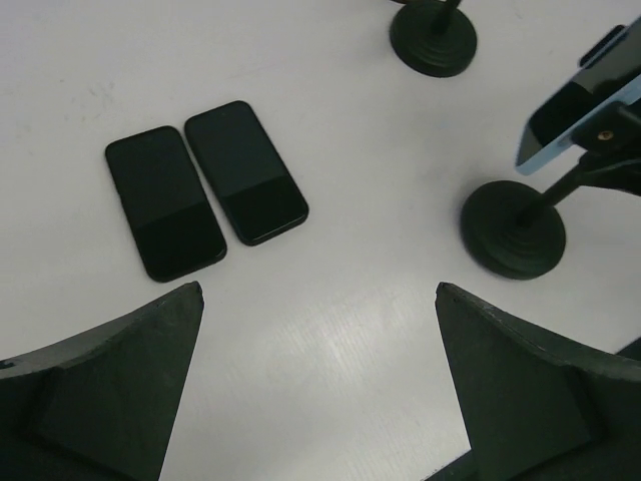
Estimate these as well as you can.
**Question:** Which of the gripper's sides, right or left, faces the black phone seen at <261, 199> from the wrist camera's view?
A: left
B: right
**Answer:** A

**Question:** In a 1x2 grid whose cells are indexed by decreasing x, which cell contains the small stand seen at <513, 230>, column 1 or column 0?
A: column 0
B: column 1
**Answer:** A

